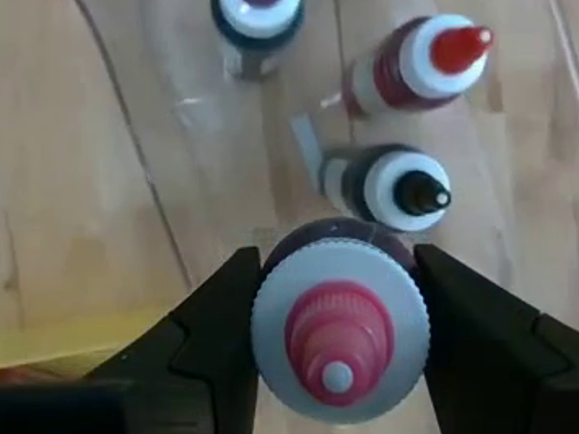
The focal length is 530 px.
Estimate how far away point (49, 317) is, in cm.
26.7
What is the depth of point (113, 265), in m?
0.27
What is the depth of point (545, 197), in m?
0.29
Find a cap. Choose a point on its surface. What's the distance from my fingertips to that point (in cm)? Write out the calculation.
Where the fingertips would meet: pixel (349, 275), depth ≈ 10.9 cm
Cap: pixel (461, 44), depth ≈ 16.7 cm
Forward = object depth - fingertip depth = 16.7 - 10.9 = 5.8 cm
Right of the fingertips ≈ 4.1 cm
Down from the fingertips ≈ -6.3 cm
Straight-line distance = √(forward² + right² + down²) = √(5.8² + 4.1² + (-6.3)²) = 9.5 cm
